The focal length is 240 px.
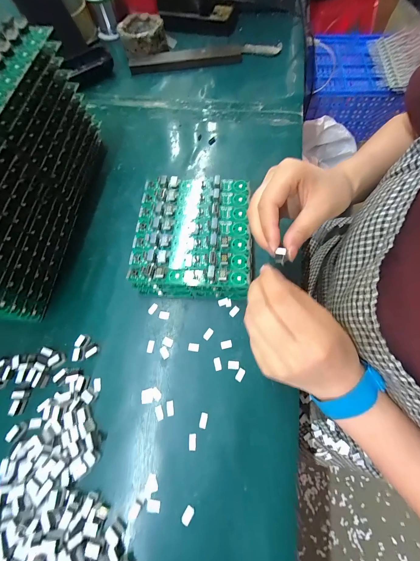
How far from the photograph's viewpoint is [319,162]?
88.8 centimetres

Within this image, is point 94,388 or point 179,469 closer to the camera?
point 179,469

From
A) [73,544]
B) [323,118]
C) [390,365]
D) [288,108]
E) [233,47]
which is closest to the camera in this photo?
[390,365]

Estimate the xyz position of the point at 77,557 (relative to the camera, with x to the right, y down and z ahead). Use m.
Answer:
(-0.107, 0.224, 0.209)

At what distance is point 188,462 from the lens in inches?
9.24

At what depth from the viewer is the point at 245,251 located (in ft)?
0.903

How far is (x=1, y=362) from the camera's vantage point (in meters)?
0.272

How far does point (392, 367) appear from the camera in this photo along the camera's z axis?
17.0 cm

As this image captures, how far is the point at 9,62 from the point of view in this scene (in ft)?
0.801

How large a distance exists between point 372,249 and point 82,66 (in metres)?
0.571

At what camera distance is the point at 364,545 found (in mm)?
725

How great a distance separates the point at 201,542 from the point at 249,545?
0.134 feet

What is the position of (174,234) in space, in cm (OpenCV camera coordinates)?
(-4.2, -5.6, 29.0)

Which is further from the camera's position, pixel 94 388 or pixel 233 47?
pixel 233 47

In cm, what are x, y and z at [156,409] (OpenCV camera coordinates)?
(-5.4, 13.0, 25.2)

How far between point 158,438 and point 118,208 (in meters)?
0.288

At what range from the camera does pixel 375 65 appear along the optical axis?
33.98 inches

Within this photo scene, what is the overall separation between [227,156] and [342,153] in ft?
2.494

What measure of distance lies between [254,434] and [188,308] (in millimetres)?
142

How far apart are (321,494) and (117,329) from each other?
2.926 ft

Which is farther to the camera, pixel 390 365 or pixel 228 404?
pixel 228 404

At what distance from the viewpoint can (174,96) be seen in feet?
1.354

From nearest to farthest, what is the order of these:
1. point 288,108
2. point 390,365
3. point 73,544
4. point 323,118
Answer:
point 390,365 → point 73,544 → point 288,108 → point 323,118
